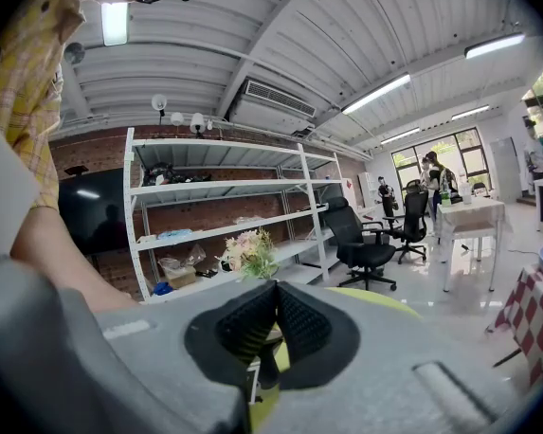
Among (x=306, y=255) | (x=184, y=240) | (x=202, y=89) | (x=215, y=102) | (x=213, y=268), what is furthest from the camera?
(x=306, y=255)

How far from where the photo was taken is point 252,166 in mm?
2259

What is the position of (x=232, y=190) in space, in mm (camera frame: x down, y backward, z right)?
(-335, -1794, -501)

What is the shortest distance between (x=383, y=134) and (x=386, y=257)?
416.5 cm

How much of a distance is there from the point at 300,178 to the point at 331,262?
175.0 cm

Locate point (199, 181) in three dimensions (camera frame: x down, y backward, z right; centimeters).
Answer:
(-33.3, -125.0, -68.2)

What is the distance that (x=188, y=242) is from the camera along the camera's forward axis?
1.695 metres

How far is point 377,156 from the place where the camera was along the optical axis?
194.78 inches

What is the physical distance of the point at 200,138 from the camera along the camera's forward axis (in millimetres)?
1375

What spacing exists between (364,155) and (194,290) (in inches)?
245.20

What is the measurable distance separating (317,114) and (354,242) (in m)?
2.754

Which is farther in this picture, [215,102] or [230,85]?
[215,102]

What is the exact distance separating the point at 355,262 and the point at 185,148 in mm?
2150

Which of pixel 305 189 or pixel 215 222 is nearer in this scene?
pixel 215 222

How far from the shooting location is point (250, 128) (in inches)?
88.57

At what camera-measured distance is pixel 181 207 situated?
66.37 inches

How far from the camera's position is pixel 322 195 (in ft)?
9.987

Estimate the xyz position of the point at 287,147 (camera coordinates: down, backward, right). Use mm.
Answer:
(-1502, -2886, 348)

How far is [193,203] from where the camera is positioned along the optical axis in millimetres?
1783

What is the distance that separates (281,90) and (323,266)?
114.85 inches

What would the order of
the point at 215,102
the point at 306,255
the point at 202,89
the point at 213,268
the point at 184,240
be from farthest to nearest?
the point at 306,255 → the point at 215,102 → the point at 202,89 → the point at 213,268 → the point at 184,240

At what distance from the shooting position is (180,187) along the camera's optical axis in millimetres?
1100

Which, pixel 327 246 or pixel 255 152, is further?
pixel 327 246
